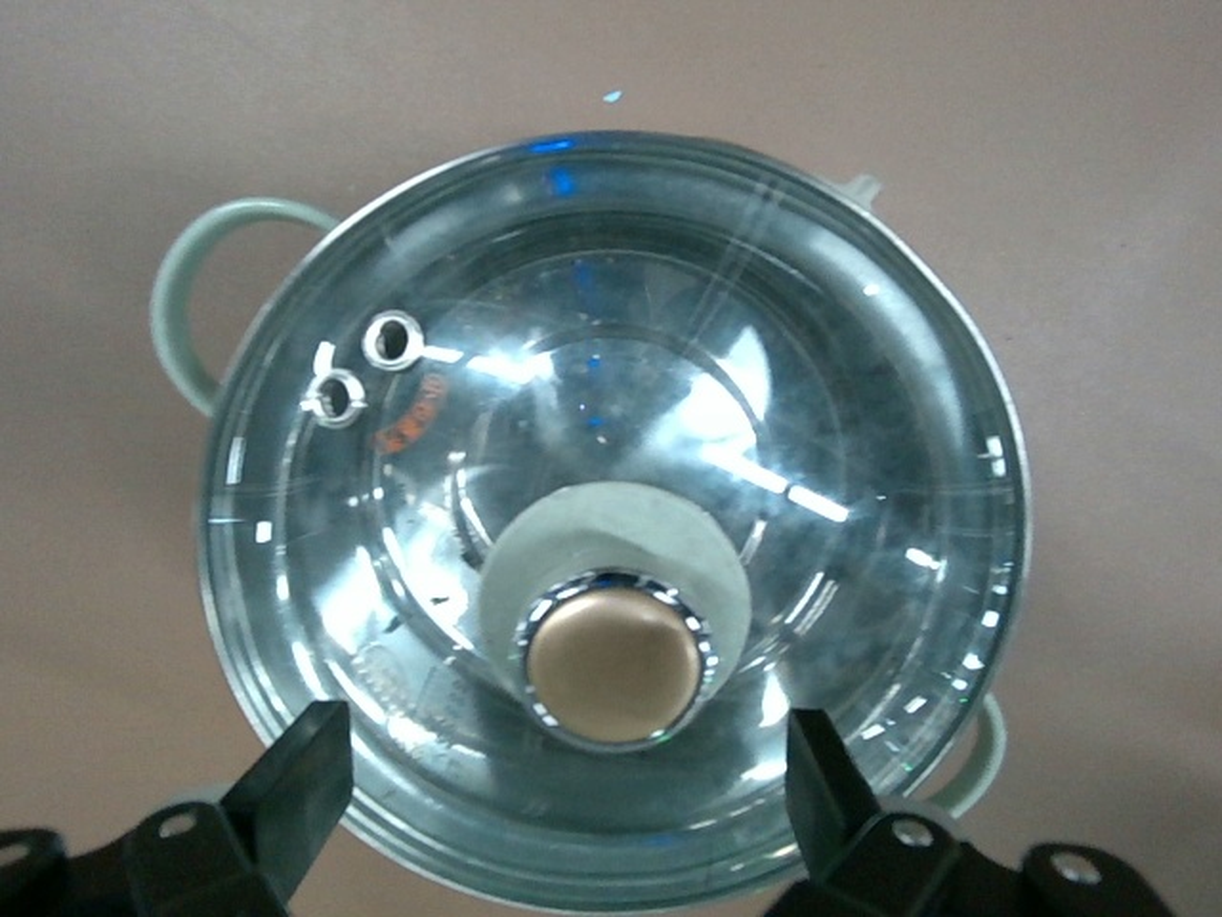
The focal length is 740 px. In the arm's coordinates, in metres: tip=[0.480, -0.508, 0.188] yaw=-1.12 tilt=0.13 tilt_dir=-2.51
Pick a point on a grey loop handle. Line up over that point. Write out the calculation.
Grey loop handle: at (193, 247)
Going straight down, the gripper lands at: (570, 746)
Offset right in the image ≈ -0.103 m
Offset up in the image ≈ 0.115 m
Image right, in the arm's axes = (cos(yaw), sin(yaw)) = (cos(-1.12), sin(-1.12)) = (0.436, -0.900)
Image up, in the arm's axes = (-sin(yaw), cos(yaw)) = (0.900, 0.436)
Move = offset right * image right + offset up * image up = -0.103 * (0.436, -0.900) + 0.115 * (0.900, 0.436) = (0.059, 0.143) m
New position = tip + move = (0.480, -0.508) + (0.059, 0.143) = (0.539, -0.365) m
Length of the move = sqrt(0.059^2 + 0.143^2) = 0.155 m
Lined up before moving (within 0.02 m)? 0.155 >= 0.02, so no
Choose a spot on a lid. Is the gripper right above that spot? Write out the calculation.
Lid: at (673, 316)
Going straight down, the gripper lands at: (570, 746)
Offset right in the image ≈ 0.038 m
Offset up in the image ≈ 0.090 m
Image right, in the arm's axes = (cos(yaw), sin(yaw)) = (cos(-1.12), sin(-1.12)) = (0.436, -0.900)
Image up, in the arm's axes = (-sin(yaw), cos(yaw)) = (0.900, 0.436)
Move = offset right * image right + offset up * image up = 0.038 * (0.436, -0.900) + 0.090 * (0.900, 0.436) = (0.098, 0.005) m
New position = tip + move = (0.480, -0.508) + (0.098, 0.005) = (0.578, -0.503) m
Length of the move = sqrt(0.098^2 + 0.005^2) = 0.098 m
Lined up (within 0.02 m)? 0.098 >= 0.02, so no
